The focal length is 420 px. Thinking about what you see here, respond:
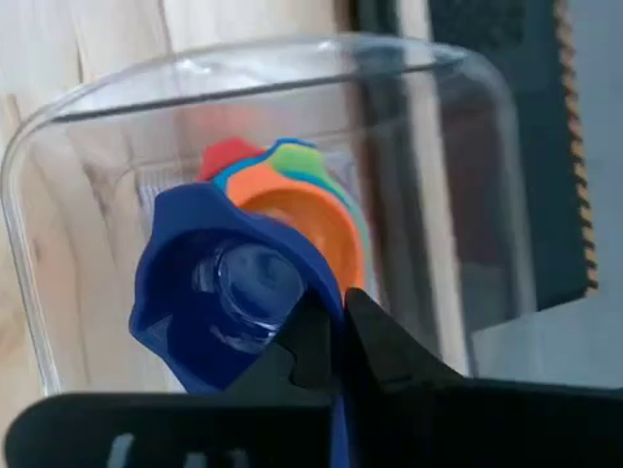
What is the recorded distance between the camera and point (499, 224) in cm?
25.8

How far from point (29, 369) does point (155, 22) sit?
18.5cm

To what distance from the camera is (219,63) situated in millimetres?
213

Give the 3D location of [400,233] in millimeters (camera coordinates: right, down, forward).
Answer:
(49, 0, 241)

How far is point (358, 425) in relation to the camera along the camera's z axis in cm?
7.4

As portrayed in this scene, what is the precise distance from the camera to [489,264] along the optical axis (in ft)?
0.845

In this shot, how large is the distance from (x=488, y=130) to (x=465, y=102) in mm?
22

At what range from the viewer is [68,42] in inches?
7.65

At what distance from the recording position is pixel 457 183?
24.9cm

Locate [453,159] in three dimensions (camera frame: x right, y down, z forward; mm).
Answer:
(80, -43, 247)

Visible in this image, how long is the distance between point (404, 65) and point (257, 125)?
0.088 metres

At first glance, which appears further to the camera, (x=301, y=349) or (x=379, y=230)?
(x=379, y=230)

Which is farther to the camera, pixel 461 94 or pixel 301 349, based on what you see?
pixel 461 94

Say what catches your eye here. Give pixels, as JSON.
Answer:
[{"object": "bowl", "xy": [253, 281]}, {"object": "dark blue measuring cup", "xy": [218, 306]}]

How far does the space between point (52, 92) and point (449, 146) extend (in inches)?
8.29

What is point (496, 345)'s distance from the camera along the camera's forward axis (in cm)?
26.3

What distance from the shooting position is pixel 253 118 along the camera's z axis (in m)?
0.220

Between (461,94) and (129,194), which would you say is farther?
(461,94)
